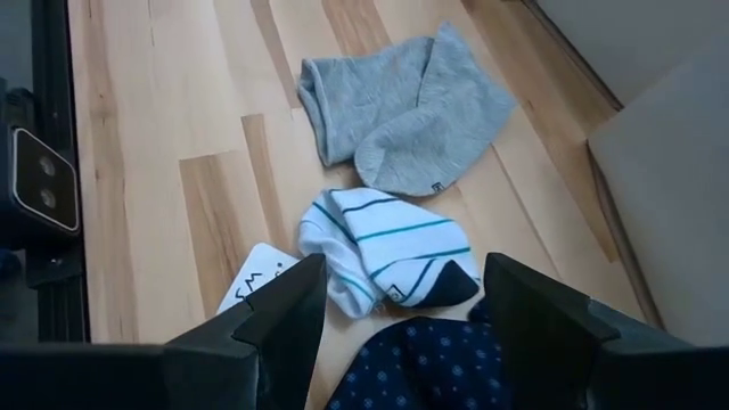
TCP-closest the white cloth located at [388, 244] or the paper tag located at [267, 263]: The white cloth.
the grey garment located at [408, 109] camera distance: 0.27 meters.
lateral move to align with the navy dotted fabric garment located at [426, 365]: Right: 0.02 meters.
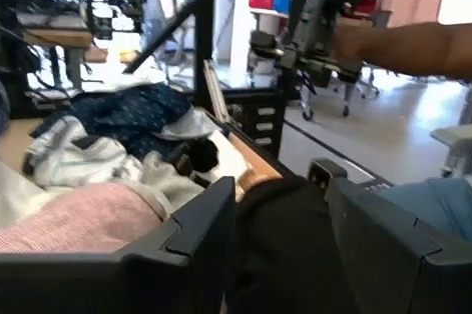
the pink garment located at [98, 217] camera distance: 0.21 meters.
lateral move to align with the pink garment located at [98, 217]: Left: 0.11 meters.
